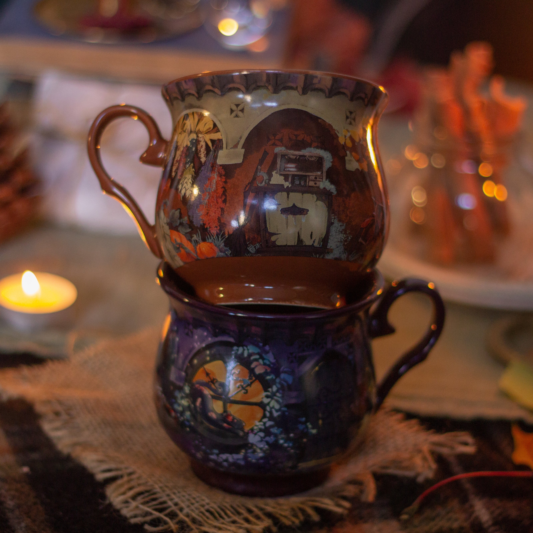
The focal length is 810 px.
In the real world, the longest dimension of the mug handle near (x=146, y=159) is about 64 mm.
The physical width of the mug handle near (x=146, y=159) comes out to 29 mm.
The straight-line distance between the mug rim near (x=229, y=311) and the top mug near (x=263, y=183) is 49 mm.
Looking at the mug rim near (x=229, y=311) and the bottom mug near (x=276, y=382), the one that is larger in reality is the bottom mug.
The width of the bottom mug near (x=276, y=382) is 75 mm.
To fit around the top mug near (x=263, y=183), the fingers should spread 86 mm.
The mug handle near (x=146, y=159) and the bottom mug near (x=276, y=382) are 104 mm apart.
